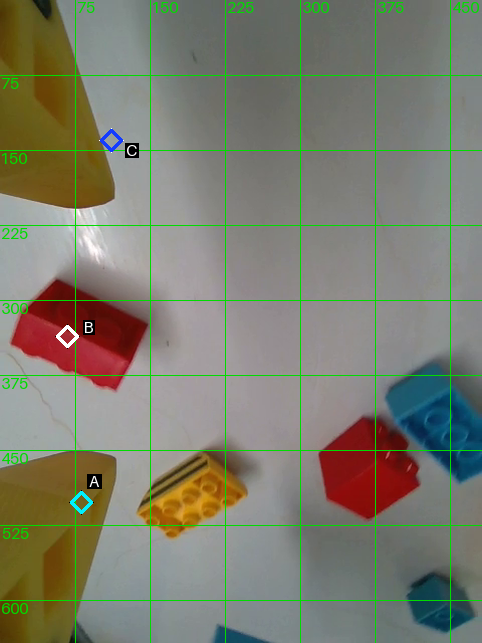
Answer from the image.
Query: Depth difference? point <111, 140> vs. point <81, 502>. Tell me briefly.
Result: Just about 8 cm.
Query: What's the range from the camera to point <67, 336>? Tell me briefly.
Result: I'd estimate 16 cm.
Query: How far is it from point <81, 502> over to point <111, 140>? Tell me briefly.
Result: About 13 cm, straight-line.
